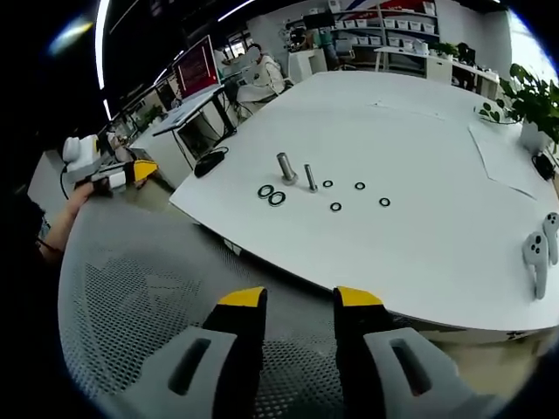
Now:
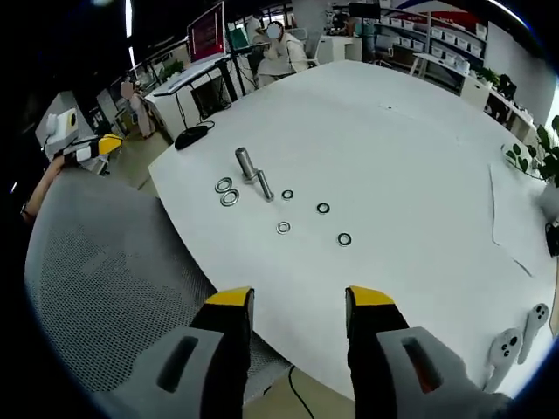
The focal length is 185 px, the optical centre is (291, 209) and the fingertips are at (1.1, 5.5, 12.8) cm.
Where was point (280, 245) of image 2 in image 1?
[338, 220]
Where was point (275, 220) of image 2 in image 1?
[326, 204]
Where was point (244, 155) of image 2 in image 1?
[285, 159]
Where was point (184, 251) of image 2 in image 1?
[239, 259]
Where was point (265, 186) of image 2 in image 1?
[311, 179]
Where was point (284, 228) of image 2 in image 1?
[336, 207]
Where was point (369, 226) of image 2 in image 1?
[398, 189]
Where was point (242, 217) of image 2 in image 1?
[295, 210]
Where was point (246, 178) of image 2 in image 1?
[287, 180]
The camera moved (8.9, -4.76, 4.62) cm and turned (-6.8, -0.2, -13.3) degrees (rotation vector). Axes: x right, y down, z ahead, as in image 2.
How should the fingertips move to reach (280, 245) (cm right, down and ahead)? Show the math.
Same point in image 1: (338, 220)
Lens distortion: small
Without the rotation = (338, 220) rotated by (6.8, 0.2, 13.3) degrees = (337, 209)
Shift in x = 337 − 280 = 57 px
Pixels from centre = 337 − 291 = 46 px
Depth = (focal length × move right − pixels from centre × move ahead) ÷ shift = (185 × 8.9 − 46 × 4.62) ÷ 57 = (1646.5 − 212.52) ÷ 57 = 1433.98 ÷ 57 = 25.2 cm
Right of the camera ≈ -1.6 cm
Down from the camera ≈ 5.1 cm
From the fingertips = (right, down, depth) − fingertips = (-1.6, 5.1, 25.2) − (1.1, 5.5, 12.8) = (-2.7, -0.4, 12.4) cm
Is that point where the fingertips would close? no
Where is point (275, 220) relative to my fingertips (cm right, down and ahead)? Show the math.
Same point in image 1: (326, 204)
Lens distortion: small
Without the rotation = (326, 204) rotated by (6.8, 0.2, 13.3) degrees = (330, 190)
Shift in x = 330 − 275 = 55 px
Pixels from centre = 330 − 291 = 39 px
Depth = (focal length × move right − pixels from centre × move ahead) ÷ shift = (185 × 8.9 − 39 × 4.62) ÷ 55 = (1646.5 − 180.18) ÷ 55 = 1466.32 ÷ 55 = 26.7 cm
Right of the camera = (x − centre x) × depth ÷ focal length = (275 − 291) × 26.7 ÷ 185 = -2.3 cm
Down from the camera = (y − centre y) × depth ÷ focal length = (220 − 209) × 26.7 ÷ 185 = 1.6 cm
From the fingertips = (right, down, depth) − fingertips = (-2.3, 1.6, 26.7) − (1.1, 5.5, 12.8) = (-3.4, -3.9, 13.9) cm
Is that point where the fingertips would close? no
